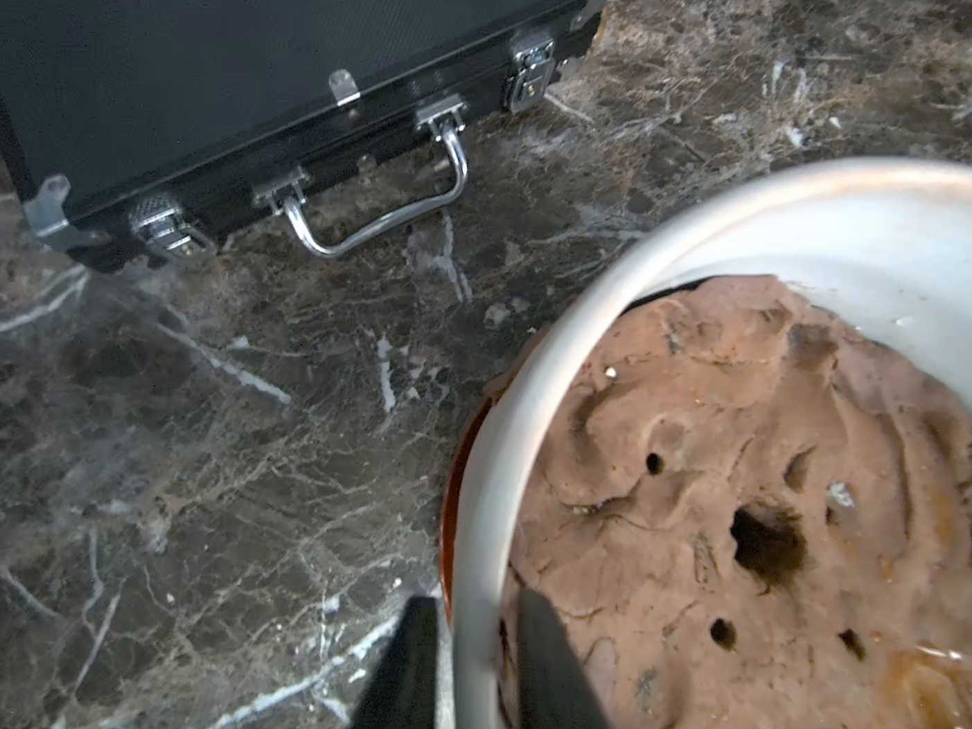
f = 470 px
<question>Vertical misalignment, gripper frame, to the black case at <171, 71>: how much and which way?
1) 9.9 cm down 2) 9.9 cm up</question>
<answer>2)</answer>
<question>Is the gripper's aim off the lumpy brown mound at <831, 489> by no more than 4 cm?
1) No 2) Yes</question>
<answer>1)</answer>
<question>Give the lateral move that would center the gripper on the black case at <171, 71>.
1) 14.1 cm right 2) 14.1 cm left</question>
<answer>2)</answer>
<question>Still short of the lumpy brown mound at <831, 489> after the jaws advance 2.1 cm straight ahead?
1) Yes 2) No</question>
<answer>1)</answer>
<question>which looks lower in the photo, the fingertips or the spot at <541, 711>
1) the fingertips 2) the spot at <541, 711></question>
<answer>2)</answer>
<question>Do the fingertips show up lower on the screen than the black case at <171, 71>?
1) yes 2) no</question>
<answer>1)</answer>
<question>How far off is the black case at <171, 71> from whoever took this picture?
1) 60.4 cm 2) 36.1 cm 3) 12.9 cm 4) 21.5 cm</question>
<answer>4)</answer>
